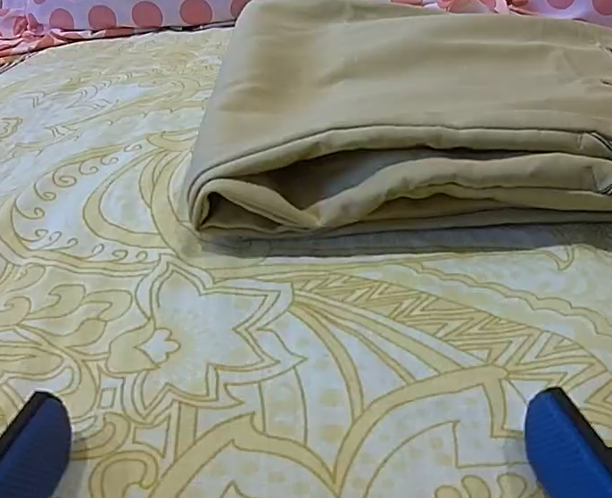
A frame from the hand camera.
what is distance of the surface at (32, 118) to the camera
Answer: ~28.9 cm
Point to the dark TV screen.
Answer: not in the image
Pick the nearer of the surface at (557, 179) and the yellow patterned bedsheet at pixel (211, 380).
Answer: the yellow patterned bedsheet at pixel (211, 380)
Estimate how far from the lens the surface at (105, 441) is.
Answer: ~11.9 cm
